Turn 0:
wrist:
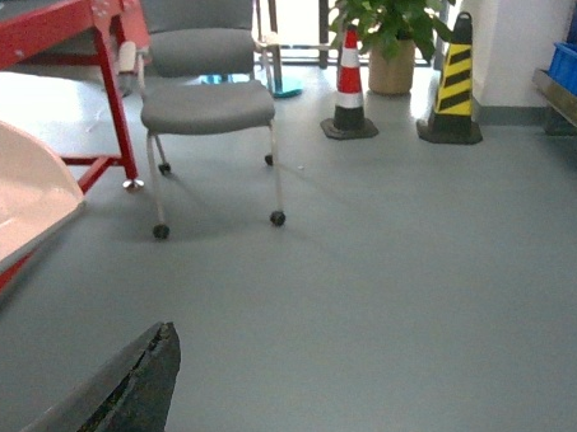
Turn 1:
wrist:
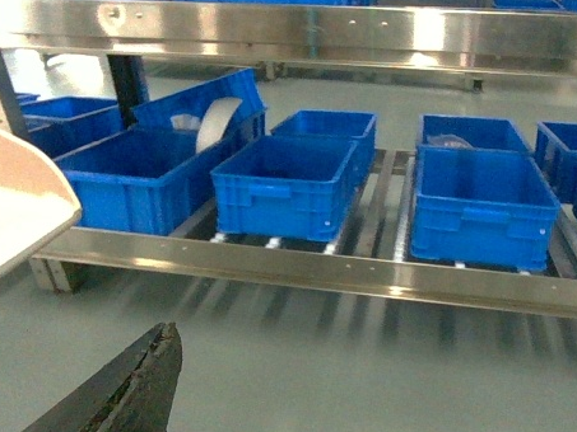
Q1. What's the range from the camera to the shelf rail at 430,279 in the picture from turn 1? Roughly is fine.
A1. I'd say 45 inches.

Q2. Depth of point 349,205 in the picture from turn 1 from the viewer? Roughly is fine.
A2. I'd estimate 58 inches.

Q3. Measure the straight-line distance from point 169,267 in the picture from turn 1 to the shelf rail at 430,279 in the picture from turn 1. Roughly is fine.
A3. Best guess: 25 inches.

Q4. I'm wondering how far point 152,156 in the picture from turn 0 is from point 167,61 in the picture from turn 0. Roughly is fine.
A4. About 16 inches, straight-line.

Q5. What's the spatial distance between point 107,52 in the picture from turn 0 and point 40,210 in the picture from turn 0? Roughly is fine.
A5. I'd say 77 inches.

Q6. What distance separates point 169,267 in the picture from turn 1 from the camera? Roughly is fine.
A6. 51 inches or so.

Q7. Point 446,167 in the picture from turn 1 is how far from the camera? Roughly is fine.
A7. Roughly 59 inches from the viewpoint.

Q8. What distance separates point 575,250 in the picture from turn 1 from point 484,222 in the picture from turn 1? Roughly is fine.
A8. Straight line: 12 inches.

